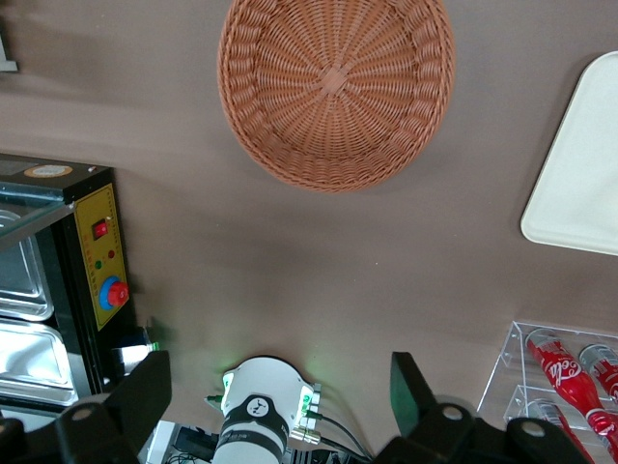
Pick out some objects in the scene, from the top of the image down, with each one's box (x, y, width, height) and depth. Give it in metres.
round wicker basket: [218, 0, 237, 192]; 0.511 m
white rectangular tray: [521, 52, 97, 202]; 0.547 m
silver metal tray: [0, 210, 54, 112]; 0.591 m
silver metal tray: [0, 320, 77, 85]; 0.650 m
clear acrylic rack: [478, 322, 140, 142]; 0.696 m
red soda bottle: [525, 329, 93, 107]; 0.556 m
red soda bottle: [528, 399, 66, 64]; 0.600 m

